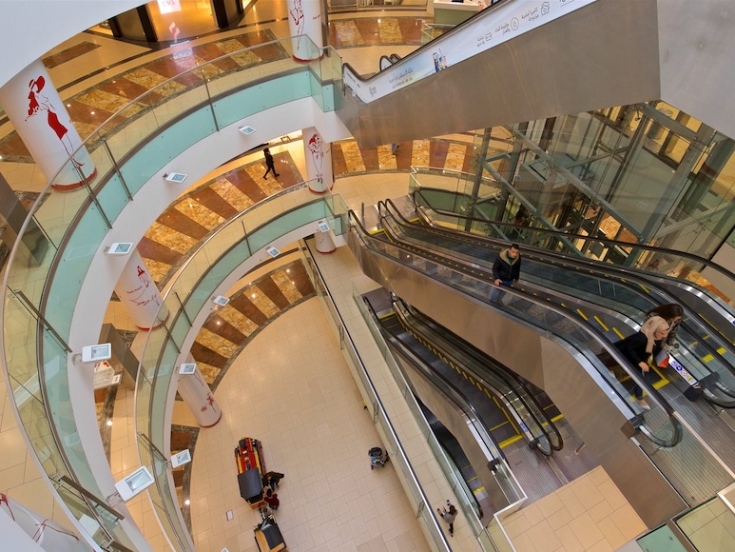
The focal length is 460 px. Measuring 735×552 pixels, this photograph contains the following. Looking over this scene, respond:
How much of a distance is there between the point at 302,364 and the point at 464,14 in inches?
386

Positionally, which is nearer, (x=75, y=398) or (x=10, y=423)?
(x=10, y=423)

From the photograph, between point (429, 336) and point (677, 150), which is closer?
point (677, 150)

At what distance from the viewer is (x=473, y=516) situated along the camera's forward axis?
6854 millimetres

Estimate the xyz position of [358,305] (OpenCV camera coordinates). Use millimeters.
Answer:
(-202, 690, 10631)

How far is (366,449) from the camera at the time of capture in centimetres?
1064

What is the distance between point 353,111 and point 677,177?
213 inches

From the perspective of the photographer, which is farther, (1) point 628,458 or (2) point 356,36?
(2) point 356,36

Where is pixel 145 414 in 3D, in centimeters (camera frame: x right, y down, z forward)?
(-318, 198, 655)

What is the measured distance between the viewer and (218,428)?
11.1m

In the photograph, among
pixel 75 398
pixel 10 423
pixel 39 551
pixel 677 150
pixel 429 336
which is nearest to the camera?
pixel 39 551

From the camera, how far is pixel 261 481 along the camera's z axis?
31.9ft

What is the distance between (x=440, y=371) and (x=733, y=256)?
17.9 feet

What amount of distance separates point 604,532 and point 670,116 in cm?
633

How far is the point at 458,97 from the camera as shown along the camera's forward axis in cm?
604

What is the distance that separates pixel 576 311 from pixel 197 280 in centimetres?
668

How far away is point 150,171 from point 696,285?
7.74 metres

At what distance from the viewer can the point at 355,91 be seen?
8529 mm

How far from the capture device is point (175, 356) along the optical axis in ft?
26.6

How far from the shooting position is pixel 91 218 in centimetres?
569

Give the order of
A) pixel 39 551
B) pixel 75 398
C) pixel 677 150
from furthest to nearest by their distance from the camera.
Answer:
pixel 677 150 → pixel 75 398 → pixel 39 551

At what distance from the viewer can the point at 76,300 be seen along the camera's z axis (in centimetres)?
532

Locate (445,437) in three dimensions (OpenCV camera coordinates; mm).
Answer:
(1761, 3648, 10463)
